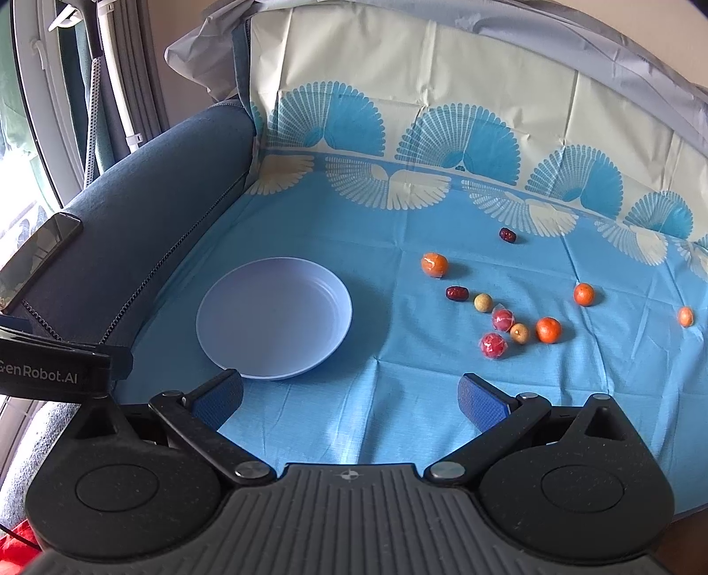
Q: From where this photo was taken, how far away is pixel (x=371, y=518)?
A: 4.6 centimetres
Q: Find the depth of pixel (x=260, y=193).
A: 64.1 centimetres
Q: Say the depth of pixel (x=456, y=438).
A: 31.2 centimetres
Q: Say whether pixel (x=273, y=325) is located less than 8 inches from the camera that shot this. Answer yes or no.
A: no
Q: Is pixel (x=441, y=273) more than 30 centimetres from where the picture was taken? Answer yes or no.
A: yes
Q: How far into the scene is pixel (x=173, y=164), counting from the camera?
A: 46.7 centimetres
